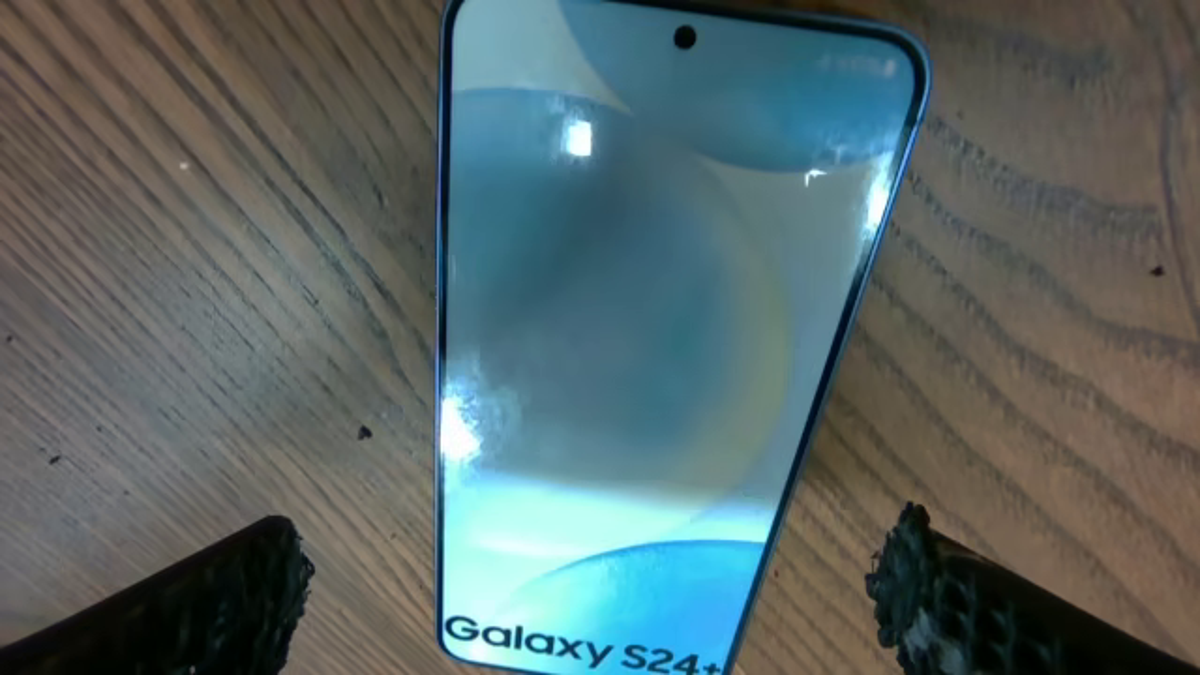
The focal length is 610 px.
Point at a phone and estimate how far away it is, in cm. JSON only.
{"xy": [677, 139], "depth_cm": 9.6}
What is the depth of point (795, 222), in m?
0.100
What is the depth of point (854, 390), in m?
0.124
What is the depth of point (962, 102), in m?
0.100
